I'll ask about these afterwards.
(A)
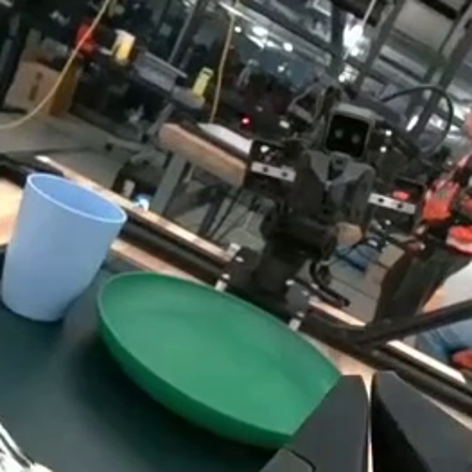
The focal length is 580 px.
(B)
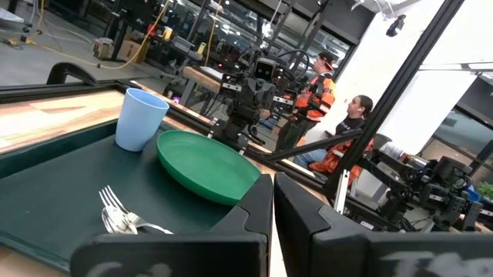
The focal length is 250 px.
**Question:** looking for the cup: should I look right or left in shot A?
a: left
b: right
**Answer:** a

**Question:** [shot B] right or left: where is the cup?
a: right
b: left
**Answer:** b

